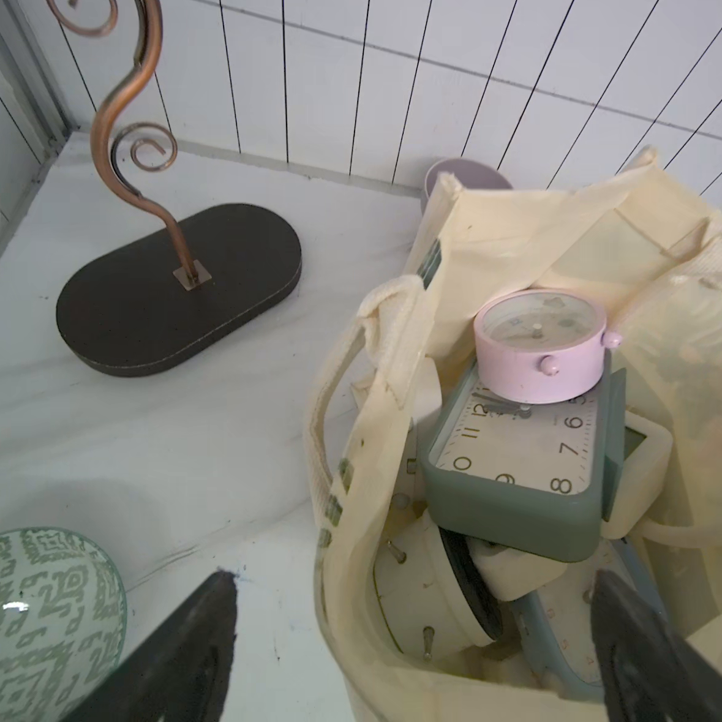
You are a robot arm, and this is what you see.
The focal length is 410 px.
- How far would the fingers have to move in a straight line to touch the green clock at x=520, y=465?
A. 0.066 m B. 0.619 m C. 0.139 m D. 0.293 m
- C. 0.139 m
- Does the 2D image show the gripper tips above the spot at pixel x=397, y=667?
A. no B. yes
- B. yes
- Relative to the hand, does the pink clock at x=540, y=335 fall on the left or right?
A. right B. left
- A. right
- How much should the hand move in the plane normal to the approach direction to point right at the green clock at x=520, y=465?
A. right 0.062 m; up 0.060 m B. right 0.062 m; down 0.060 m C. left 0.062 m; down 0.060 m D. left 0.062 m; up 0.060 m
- B. right 0.062 m; down 0.060 m
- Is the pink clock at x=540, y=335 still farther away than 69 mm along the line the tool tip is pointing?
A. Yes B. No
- A. Yes
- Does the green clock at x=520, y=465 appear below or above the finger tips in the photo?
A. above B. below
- A. above
